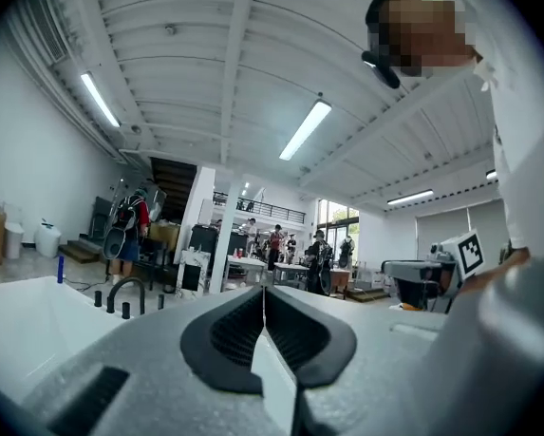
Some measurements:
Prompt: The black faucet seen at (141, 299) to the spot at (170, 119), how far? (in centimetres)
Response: 277.0 cm.

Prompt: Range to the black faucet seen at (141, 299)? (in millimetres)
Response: 496 mm.

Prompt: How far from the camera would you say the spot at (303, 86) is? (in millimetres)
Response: 1314 mm.

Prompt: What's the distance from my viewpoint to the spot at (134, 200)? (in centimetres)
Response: 165.4 cm.

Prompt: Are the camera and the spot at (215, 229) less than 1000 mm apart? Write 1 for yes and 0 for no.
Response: 0

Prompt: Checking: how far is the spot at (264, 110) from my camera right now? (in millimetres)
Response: 1741 mm.

